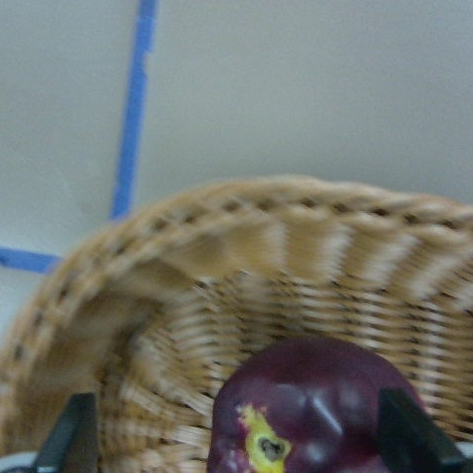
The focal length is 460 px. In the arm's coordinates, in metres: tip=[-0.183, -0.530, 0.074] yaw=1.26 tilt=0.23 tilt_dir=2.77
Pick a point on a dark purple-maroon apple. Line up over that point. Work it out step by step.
Dark purple-maroon apple: pixel (295, 412)
Going straight down, the gripper lands at: (232, 396)
Error right in the picture ≈ 0.020 m
Error up in the picture ≈ -0.002 m
Picture right, in the arm's axes = (cos(yaw), sin(yaw)) = (cos(1.26), sin(1.26)) = (0.306, 0.952)
Picture up, in the arm's axes = (-sin(yaw), cos(yaw)) = (-0.952, 0.306)
Move = error right × picture right + error up × picture up = 0.020 × (0.306, 0.952) + (-0.002) × (-0.952, 0.306) = (0.008, 0.018) m
Goal = tip + move = (-0.183, -0.530) + (0.008, 0.018) = (-0.175, -0.512) m
Length of the move = √(0.008² + 0.018²) = 0.01970 m
Lined up before the move (within 0.02 m)? 0.01970 < 0.02, so yes
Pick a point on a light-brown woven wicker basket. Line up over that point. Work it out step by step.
Light-brown woven wicker basket: pixel (151, 313)
Going straight down, the gripper lands at: (232, 396)
Error right in the picture ≈ -0.033 m
Error up in the picture ≈ 0.028 m
Picture right, in the arm's axes = (cos(yaw), sin(yaw)) = (cos(1.26), sin(1.26)) = (0.306, 0.952)
Picture up, in the arm's axes = (-sin(yaw), cos(yaw)) = (-0.952, 0.306)
Move = error right × picture right + error up × picture up = -0.033 × (0.306, 0.952) + 0.028 × (-0.952, 0.306) = (-0.037, -0.023) m
Goal = tip + move = (-0.183, -0.530) + (-0.037, -0.023) = (-0.220, -0.553) m
Length of the move = √((-0.037)² + (-0.023)²) = 0.044 m
Lined up before the move (within 0.02 m)? 0.044 ≥ 0.02, so no
